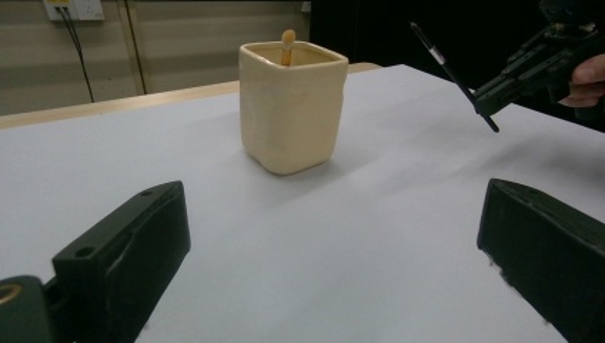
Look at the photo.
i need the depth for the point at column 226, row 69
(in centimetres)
About 163 cm from the camera.
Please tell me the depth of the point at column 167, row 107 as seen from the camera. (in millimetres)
413 mm, roughly.
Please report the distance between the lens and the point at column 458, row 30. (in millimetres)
The point at column 458, row 30 sits about 1077 mm away.
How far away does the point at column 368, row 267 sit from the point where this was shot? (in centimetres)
The depth is 23 cm.
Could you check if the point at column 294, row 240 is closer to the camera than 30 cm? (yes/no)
Yes
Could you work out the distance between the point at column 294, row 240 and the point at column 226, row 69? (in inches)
My estimate is 61 in.
